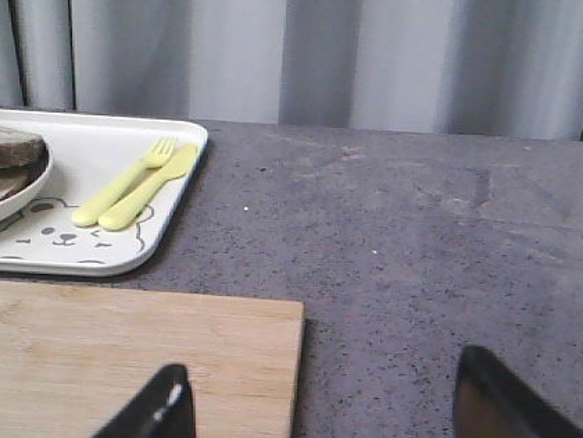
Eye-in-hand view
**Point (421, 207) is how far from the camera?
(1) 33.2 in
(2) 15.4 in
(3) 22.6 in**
(3)

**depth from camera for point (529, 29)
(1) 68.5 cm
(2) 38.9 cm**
(1)

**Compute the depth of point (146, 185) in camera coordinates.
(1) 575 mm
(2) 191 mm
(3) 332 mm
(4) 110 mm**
(1)

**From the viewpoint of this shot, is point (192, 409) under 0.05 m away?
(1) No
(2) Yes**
(1)

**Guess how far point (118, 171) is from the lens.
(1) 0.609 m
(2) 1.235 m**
(1)

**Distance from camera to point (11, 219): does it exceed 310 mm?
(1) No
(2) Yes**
(2)

